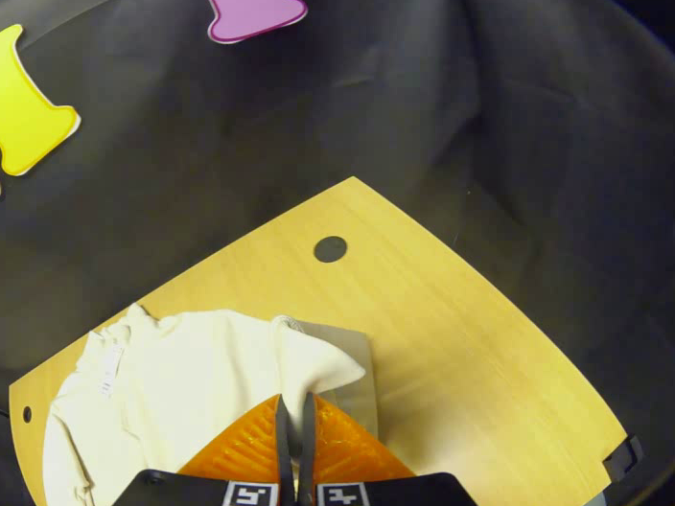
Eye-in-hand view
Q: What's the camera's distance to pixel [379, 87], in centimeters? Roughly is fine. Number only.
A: 48
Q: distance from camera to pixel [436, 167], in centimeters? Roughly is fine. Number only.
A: 68
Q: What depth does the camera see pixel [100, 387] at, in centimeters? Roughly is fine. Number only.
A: 36
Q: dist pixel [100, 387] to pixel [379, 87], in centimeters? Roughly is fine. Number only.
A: 78
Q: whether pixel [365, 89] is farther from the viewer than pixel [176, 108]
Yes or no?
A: yes
